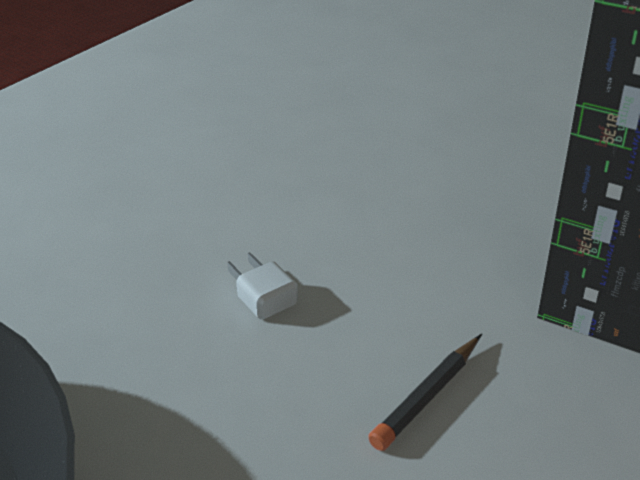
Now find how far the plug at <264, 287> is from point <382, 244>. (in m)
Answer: 0.084
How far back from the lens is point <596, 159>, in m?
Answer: 0.397
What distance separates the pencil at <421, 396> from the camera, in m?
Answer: 0.413
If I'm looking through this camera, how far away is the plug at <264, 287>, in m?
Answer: 0.462
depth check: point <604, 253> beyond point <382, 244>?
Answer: No.
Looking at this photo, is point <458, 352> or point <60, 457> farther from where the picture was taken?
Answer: point <458, 352>
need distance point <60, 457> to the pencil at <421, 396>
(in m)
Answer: 0.158
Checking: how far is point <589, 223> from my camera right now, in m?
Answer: 0.417
